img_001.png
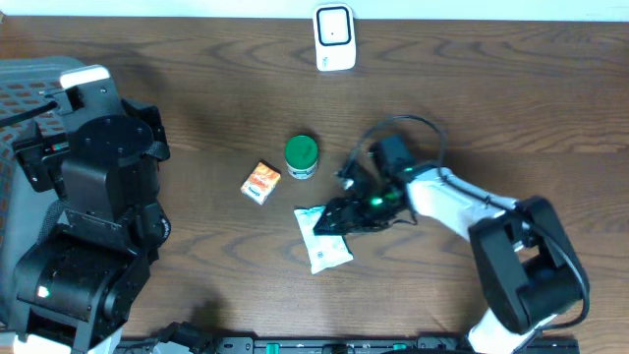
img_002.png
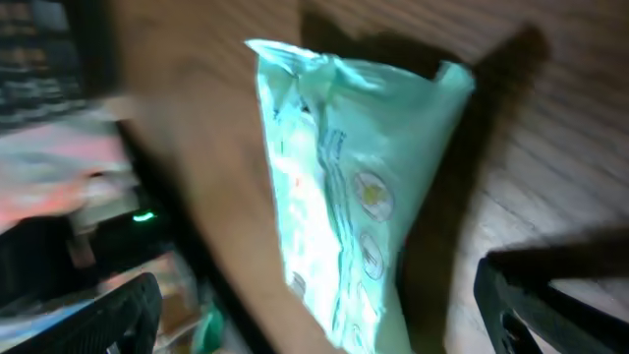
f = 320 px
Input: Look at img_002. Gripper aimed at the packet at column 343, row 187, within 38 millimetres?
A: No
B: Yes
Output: B
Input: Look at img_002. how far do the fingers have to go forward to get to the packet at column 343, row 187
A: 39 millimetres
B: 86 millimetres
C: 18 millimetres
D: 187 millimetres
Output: C
